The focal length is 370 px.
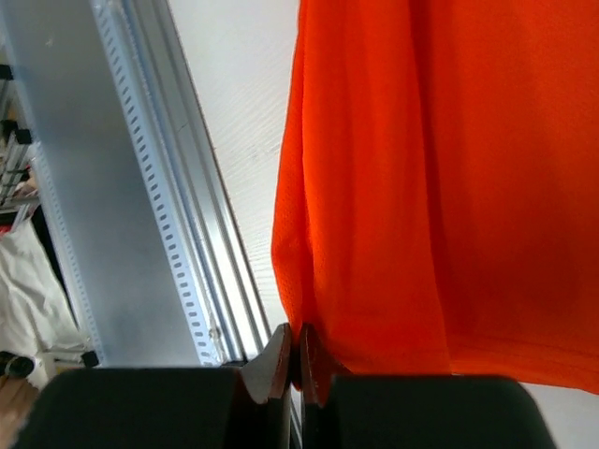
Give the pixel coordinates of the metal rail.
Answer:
(159, 187)

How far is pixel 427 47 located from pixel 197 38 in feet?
0.585

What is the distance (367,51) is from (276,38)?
0.084 m

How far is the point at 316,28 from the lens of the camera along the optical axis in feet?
0.490

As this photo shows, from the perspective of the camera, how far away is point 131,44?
1.030 ft

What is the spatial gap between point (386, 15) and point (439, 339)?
0.134m

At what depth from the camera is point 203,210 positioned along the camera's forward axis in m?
0.302

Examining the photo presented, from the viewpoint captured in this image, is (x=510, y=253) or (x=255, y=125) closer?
(x=510, y=253)

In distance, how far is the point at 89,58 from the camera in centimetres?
38.0

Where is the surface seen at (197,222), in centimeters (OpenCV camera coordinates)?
(-8.6, -0.6, 30.6)

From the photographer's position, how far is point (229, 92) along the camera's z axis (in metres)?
0.252

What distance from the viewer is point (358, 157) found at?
154 millimetres

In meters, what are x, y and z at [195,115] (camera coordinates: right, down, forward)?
(-0.082, -0.089, 0.283)

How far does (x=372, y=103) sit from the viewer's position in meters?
0.153

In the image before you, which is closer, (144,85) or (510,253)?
(510,253)

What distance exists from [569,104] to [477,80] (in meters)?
0.035

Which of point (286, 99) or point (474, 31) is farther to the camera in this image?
point (286, 99)

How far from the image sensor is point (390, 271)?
0.495ft
